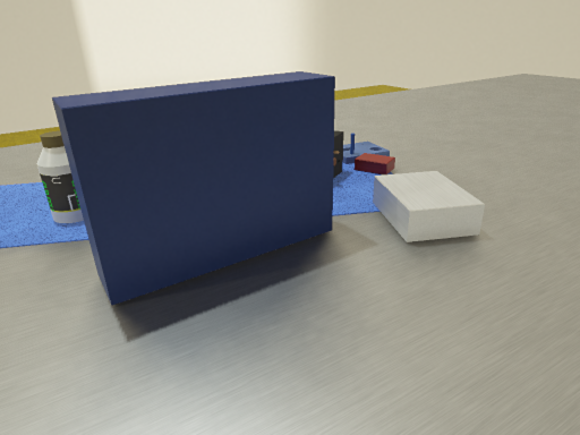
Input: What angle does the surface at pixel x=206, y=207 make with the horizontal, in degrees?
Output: about 90°
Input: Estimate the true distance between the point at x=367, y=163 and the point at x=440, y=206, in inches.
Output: about 8.8 inches
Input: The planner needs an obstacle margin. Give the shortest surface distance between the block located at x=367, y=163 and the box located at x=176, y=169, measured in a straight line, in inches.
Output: about 7.1 inches
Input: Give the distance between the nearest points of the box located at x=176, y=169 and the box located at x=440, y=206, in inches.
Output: about 2.8 inches
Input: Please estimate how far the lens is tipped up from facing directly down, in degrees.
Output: about 65°
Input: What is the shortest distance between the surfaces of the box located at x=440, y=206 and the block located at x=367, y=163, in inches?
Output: about 3.7 inches
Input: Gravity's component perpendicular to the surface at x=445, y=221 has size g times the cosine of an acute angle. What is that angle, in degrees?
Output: about 90°
